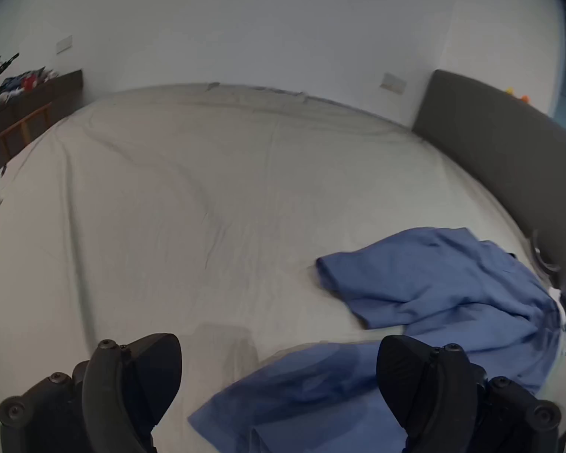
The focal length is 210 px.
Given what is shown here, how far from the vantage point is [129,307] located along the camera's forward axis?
0.14 metres

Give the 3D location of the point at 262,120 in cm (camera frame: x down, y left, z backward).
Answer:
(-29.4, 5.4, -53.9)

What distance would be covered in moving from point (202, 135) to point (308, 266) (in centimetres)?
36.3

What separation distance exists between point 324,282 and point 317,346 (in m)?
0.07

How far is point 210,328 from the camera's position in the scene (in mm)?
150

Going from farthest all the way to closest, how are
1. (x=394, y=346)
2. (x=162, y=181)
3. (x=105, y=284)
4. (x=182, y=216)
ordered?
(x=162, y=181), (x=182, y=216), (x=105, y=284), (x=394, y=346)

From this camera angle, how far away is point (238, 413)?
98 millimetres

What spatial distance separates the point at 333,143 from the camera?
1.645ft

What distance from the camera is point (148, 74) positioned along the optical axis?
852 mm

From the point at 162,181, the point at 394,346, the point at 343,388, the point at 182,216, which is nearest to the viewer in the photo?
the point at 394,346

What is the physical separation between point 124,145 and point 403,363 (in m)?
0.53

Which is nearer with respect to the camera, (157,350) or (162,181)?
(157,350)

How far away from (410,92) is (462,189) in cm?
90.3

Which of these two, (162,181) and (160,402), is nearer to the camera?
(160,402)

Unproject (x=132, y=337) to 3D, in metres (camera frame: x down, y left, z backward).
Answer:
(0.088, 0.122, -0.126)

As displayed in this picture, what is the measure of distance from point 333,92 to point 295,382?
133.2 cm

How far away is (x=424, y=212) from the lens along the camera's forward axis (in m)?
0.35

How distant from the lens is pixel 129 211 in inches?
8.70

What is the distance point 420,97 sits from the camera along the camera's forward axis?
103.4cm

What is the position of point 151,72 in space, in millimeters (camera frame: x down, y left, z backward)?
(-900, 748, -852)

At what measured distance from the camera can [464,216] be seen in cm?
39.8

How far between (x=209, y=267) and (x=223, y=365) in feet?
0.30

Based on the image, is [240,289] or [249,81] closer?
[240,289]
